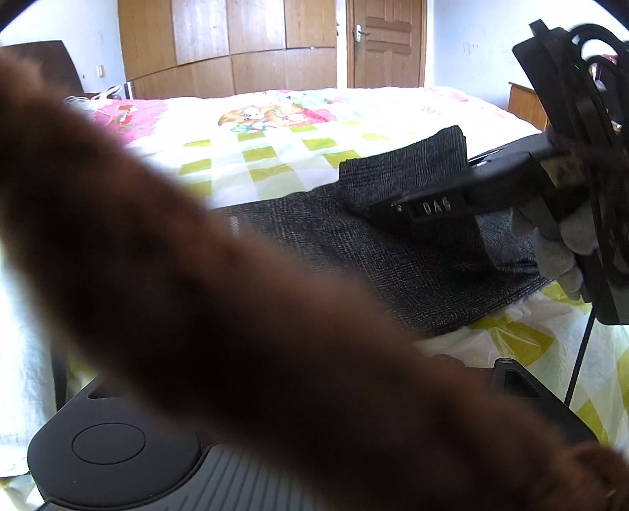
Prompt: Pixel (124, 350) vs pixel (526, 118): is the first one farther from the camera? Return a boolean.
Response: False

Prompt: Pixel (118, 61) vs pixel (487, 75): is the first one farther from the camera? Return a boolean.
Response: False

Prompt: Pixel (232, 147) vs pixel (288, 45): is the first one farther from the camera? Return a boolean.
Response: False

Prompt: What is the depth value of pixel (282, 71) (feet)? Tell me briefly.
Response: Roughly 6.1 ft.

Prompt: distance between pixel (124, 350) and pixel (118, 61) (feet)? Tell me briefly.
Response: approx 8.0 ft

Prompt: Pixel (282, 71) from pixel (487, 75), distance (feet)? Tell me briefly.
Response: About 5.8 ft.

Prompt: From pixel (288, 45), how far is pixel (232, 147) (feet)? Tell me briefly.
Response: Around 6.3 ft, point to point.

